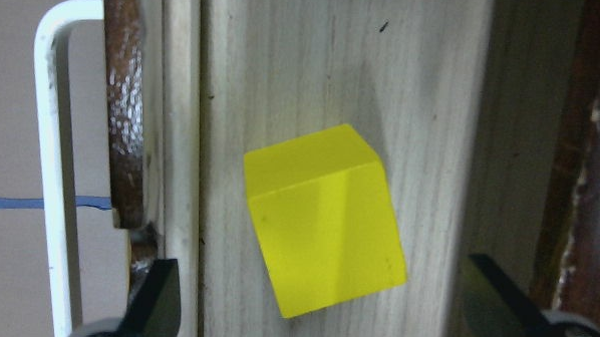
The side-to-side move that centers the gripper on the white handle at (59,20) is 0.087 m to the left.
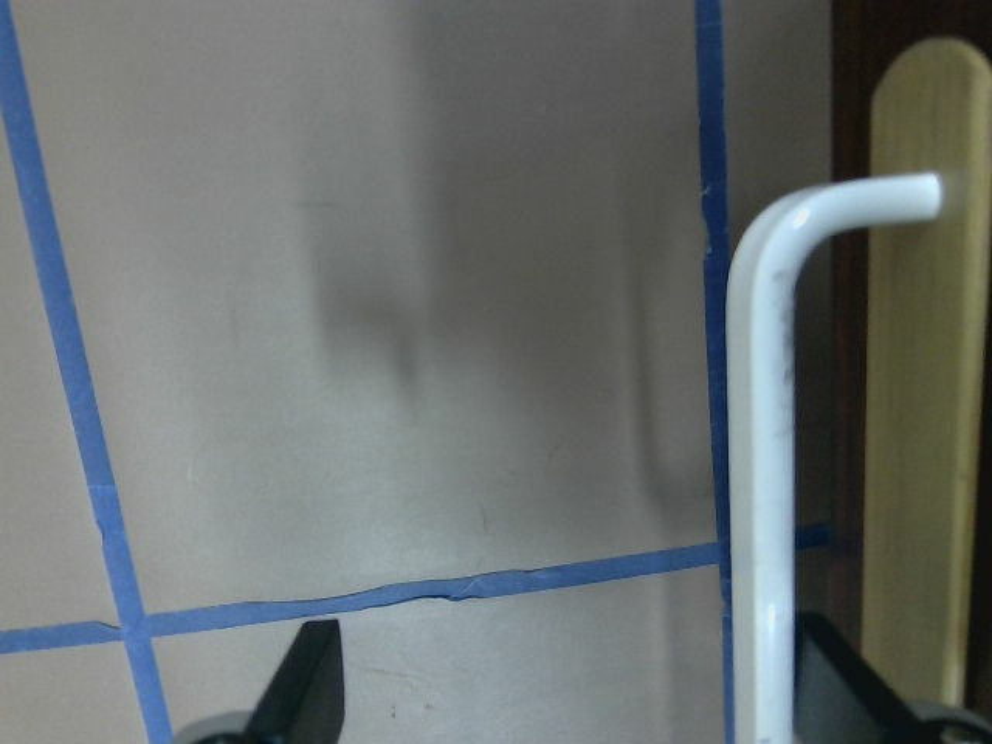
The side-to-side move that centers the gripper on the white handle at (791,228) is 0.048 m to the right.
